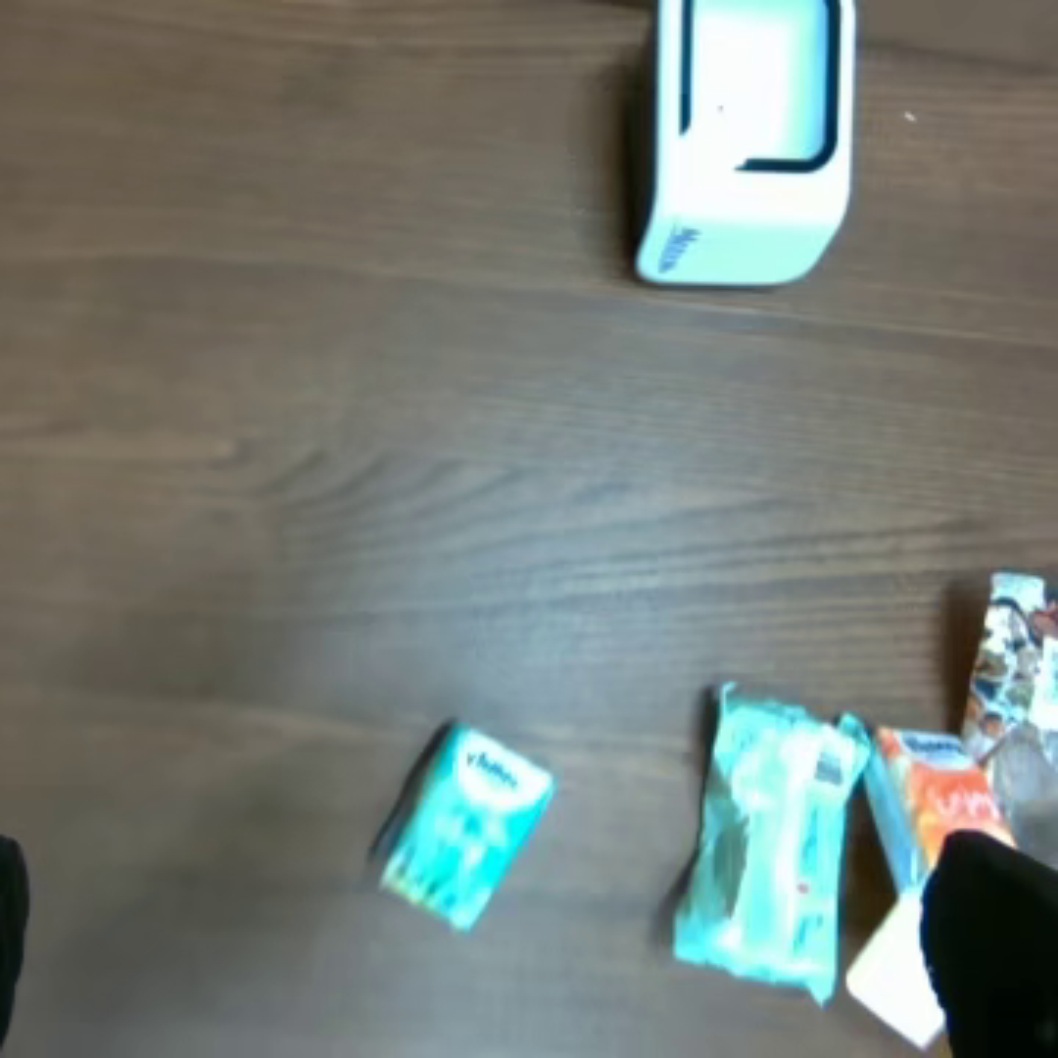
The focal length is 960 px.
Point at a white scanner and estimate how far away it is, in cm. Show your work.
Position in the image: (753, 57)
Endpoints: (652, 138), (851, 145)
Size in pixels = sqrt((851 - 652)^2 + (145 - 138)^2) = 199 px
True size ≈ 9.0 cm
Distance = focal length * true size / size in pixels = 960 * 9.0 / 199 = 43.4 cm
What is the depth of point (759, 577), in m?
0.462
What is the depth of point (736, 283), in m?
0.482
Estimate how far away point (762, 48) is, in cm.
40.9
